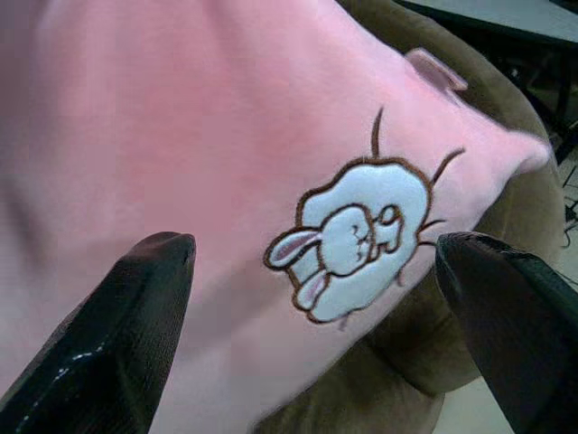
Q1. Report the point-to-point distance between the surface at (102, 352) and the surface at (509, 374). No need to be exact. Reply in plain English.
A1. Straight line: 3 inches.

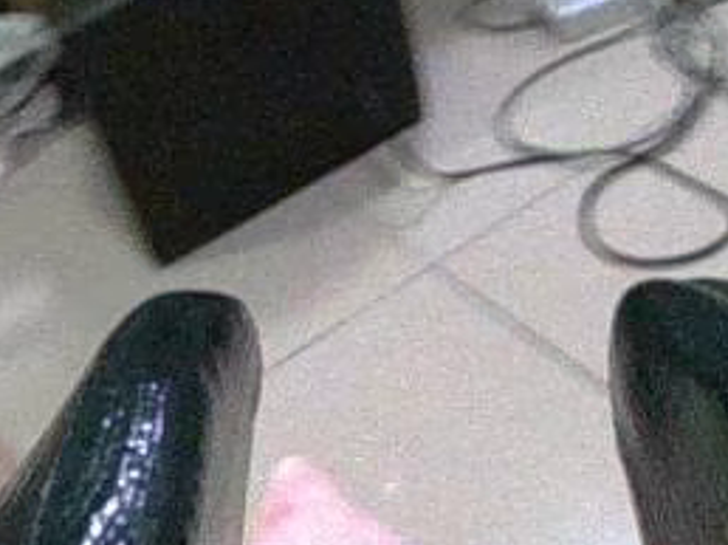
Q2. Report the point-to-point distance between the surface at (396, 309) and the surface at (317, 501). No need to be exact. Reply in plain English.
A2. Straight line: 24 inches.

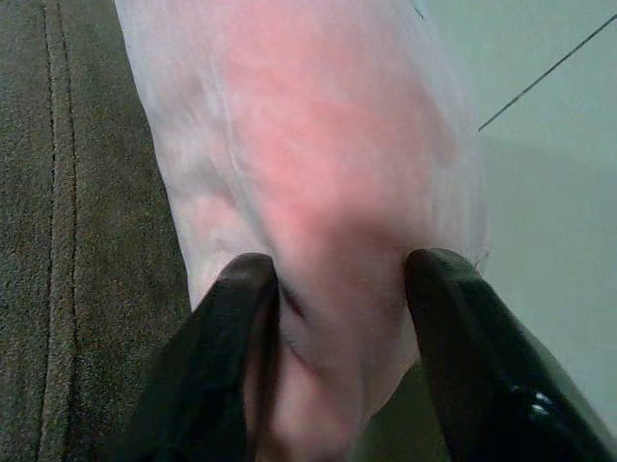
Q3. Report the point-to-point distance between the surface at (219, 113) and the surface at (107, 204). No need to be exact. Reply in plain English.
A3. Straight line: 3 inches.

